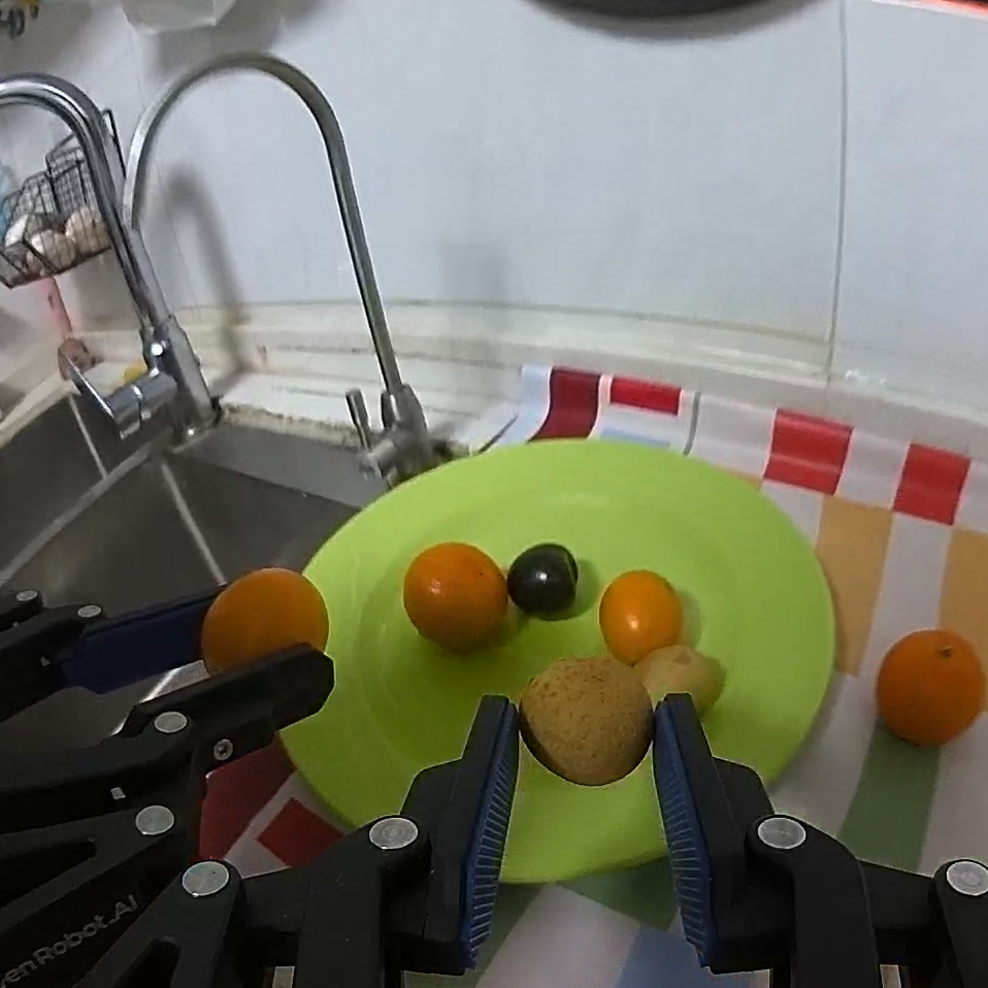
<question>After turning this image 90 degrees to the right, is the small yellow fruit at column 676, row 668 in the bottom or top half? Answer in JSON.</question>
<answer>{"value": "bottom"}</answer>
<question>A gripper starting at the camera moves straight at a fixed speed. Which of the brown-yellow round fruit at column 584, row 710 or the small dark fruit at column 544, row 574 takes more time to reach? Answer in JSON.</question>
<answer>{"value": "the small dark fruit"}</answer>
